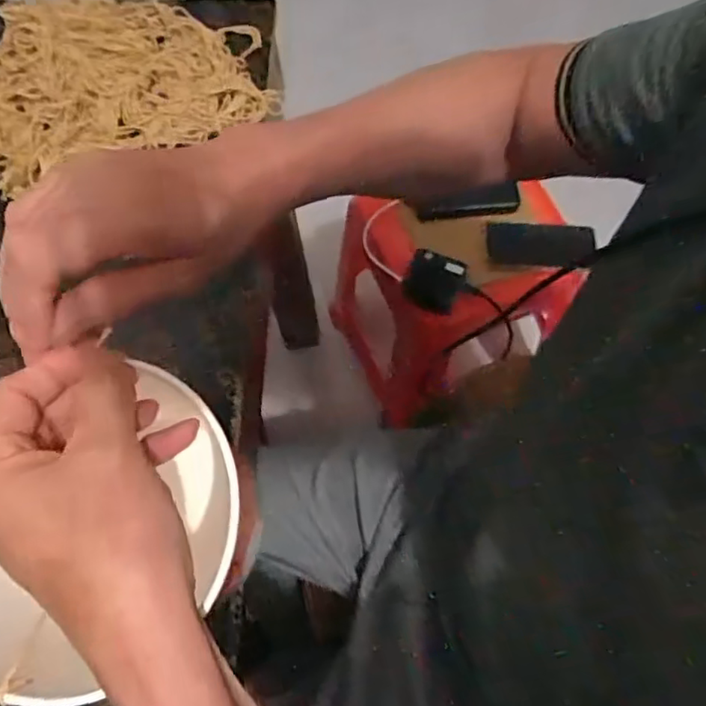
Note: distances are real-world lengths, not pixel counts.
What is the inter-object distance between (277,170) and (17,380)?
17.3 cm

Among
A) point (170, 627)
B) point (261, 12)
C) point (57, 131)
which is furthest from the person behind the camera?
point (261, 12)

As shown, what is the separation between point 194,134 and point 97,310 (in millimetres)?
326

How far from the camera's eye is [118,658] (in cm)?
21.9

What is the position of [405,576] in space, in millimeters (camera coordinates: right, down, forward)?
(53, 223, 600)

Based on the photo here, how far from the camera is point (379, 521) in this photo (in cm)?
62.8

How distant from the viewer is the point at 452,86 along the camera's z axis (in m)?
0.43

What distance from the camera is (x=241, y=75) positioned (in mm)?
573

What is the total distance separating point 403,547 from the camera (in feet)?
2.00

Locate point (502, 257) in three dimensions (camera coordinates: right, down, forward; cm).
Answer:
(22.2, -14.1, 88.8)

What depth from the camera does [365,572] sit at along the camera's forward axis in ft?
2.06

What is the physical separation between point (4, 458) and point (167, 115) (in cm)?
41.5

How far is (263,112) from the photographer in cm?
57.4

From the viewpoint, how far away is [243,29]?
61.4 centimetres

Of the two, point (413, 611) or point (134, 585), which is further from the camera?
point (413, 611)

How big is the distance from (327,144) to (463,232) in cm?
56.1

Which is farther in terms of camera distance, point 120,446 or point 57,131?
point 57,131

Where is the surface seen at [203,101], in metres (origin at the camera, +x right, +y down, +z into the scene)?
(-0.141, -0.238, 0.568)

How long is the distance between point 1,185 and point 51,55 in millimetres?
132

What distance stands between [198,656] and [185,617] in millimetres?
15

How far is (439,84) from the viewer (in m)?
0.43

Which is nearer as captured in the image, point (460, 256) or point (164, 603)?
point (164, 603)

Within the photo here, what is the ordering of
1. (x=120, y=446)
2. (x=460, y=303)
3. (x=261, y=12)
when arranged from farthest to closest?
(x=460, y=303) → (x=261, y=12) → (x=120, y=446)
